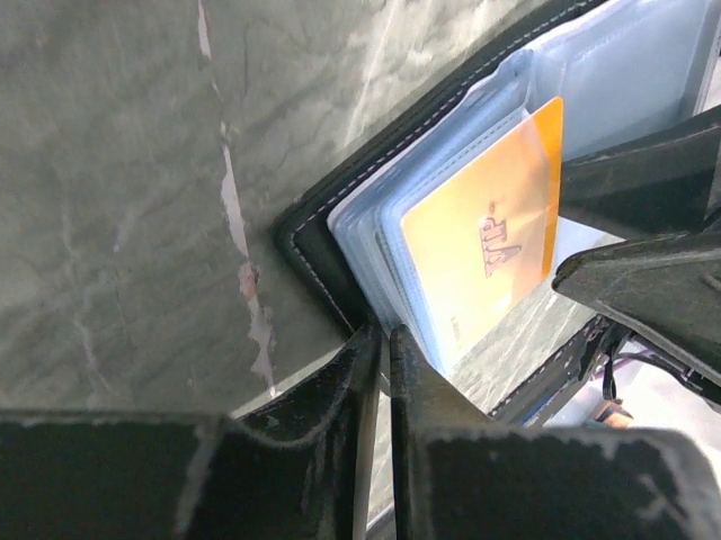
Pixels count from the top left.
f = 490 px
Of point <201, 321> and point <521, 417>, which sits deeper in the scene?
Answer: Point <521, 417>.
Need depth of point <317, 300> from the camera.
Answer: Approx. 0.132m.
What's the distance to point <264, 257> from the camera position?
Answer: Approx. 0.111m.
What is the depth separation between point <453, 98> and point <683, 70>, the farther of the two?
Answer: Approx. 0.028m.
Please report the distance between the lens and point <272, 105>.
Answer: Approx. 0.093m.
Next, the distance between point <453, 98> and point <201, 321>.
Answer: Approx. 0.080m.
